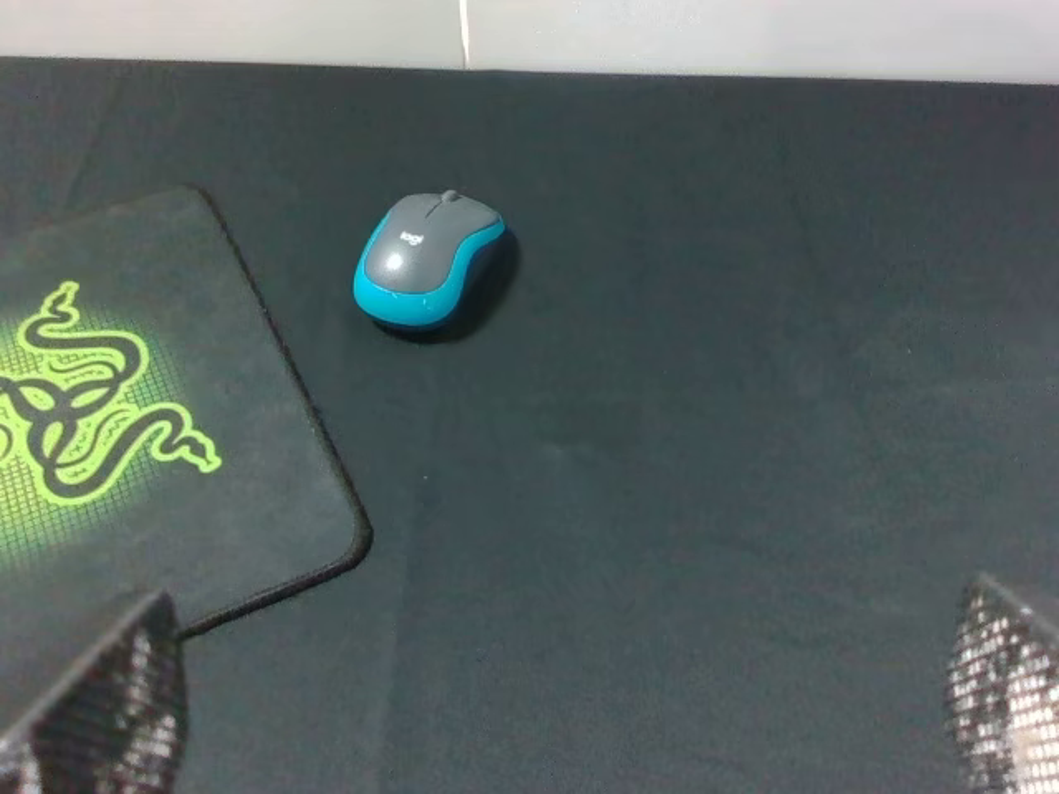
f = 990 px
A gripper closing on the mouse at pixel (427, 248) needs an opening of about 2.2 in.
